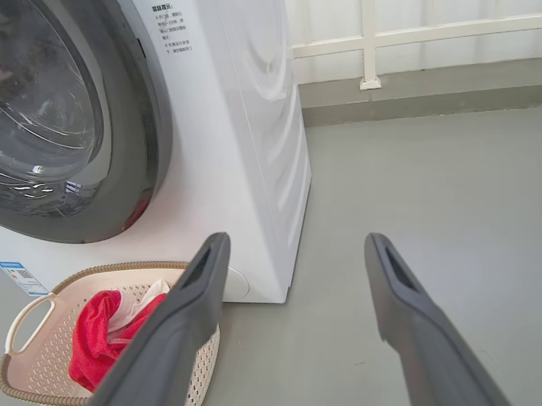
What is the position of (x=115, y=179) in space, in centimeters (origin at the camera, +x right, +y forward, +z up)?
(-20.8, 46.3, 3.1)

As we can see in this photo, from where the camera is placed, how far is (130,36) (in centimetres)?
35.4

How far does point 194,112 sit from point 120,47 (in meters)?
0.10

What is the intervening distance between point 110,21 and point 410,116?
109.0 cm

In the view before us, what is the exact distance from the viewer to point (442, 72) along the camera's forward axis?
1299 mm

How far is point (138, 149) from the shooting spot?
0.42m

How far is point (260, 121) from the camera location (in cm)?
53.8

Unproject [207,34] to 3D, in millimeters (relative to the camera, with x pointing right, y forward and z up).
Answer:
(-69, 374, 181)

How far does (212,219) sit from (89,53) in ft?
0.87

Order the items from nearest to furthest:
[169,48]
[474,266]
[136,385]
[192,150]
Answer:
1. [136,385]
2. [169,48]
3. [192,150]
4. [474,266]

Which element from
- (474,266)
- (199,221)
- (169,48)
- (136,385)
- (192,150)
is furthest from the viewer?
(474,266)

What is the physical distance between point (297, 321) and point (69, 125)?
1.637 feet

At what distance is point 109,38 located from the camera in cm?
34.5

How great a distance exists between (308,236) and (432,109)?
71.8cm

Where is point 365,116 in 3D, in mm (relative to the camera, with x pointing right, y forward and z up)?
(344, 1245, 317)

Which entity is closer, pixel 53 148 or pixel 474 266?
pixel 53 148

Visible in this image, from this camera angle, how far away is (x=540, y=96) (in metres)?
1.06

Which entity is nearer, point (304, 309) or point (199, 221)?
point (199, 221)

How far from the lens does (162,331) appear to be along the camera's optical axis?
7.5 centimetres

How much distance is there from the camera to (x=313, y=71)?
4.674 feet

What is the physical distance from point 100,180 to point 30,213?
16.6 cm

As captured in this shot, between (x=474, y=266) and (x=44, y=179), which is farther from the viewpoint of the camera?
(x=474, y=266)

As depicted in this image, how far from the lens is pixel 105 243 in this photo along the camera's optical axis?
621mm
